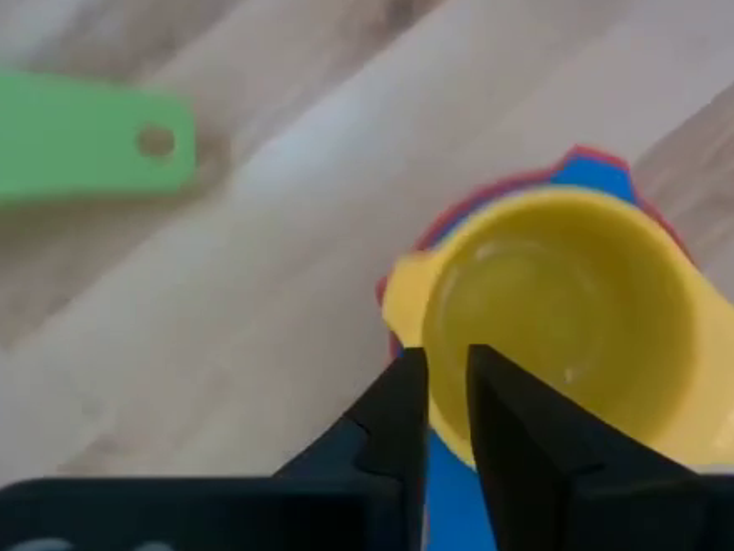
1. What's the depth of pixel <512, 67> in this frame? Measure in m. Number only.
0.192
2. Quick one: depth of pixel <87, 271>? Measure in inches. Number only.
7.8
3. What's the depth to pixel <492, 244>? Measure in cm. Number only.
15.8
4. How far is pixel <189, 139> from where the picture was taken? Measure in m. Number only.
0.171
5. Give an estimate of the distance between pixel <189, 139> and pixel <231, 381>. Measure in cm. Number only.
8.6
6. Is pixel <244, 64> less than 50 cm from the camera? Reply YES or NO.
YES
